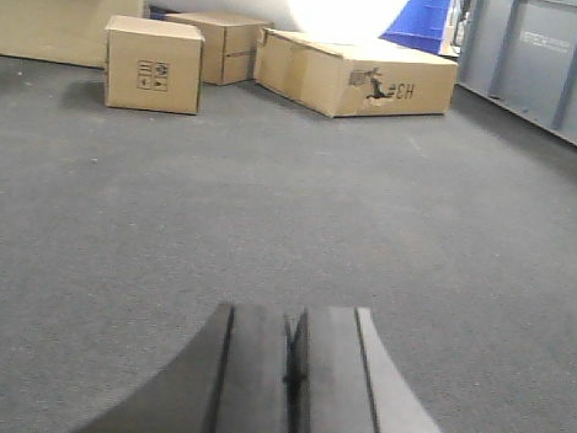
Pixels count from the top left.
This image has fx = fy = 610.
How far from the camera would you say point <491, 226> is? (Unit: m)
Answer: 0.582m
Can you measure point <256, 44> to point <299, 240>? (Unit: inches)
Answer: 24.2in
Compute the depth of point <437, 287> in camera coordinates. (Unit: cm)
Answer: 45.4cm
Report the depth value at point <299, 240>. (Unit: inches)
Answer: 19.4in
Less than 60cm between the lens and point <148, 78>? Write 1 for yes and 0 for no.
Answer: 0
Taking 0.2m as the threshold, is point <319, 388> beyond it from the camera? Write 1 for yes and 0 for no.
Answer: 0
